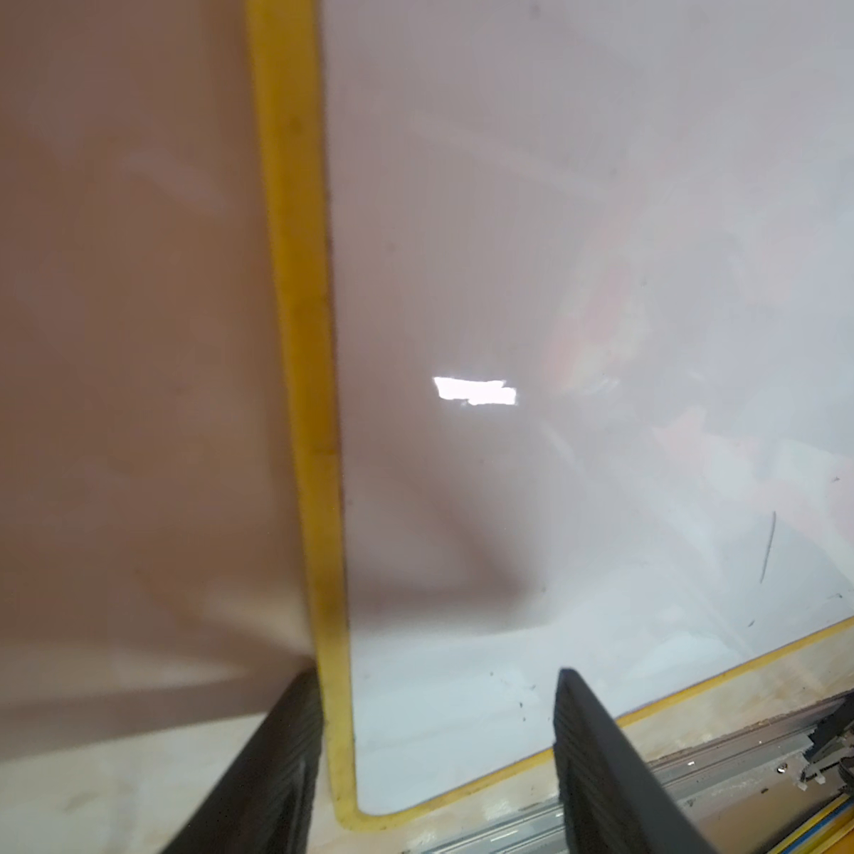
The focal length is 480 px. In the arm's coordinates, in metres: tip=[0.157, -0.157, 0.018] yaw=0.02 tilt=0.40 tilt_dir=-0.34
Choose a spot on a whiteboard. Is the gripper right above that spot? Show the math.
Whiteboard: at (731, 256)
Spot straight below the gripper: (427, 650)
Error right in the picture: about 0.045 m
Error up in the picture: about 0.075 m
Picture right, in the arm's axes = (cos(yaw), sin(yaw)) = (cos(0.02), sin(0.02)) = (1.000, 0.020)
Picture up, in the arm's axes = (-sin(yaw), cos(yaw)) = (-0.020, 1.000)
Move = error right * picture right + error up * picture up = 0.045 * (1.000, 0.020) + 0.075 * (-0.020, 1.000) = (0.043, 0.076) m
Goal = tip + move = (0.157, -0.157) + (0.043, 0.076) = (0.200, -0.081) m
Distance to move = sqrt(0.043^2 + 0.076^2) = 0.087 m
Lined up (within 0.02 m)? 0.087 >= 0.02, so no
